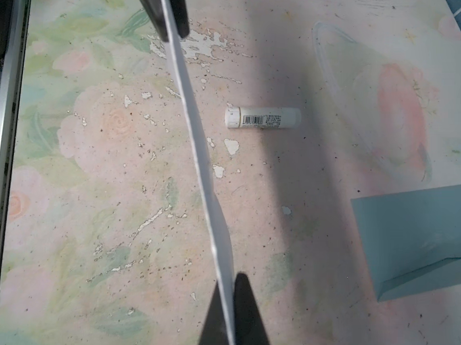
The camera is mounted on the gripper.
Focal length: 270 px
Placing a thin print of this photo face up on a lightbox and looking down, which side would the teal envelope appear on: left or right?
right
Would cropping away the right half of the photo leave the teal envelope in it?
no
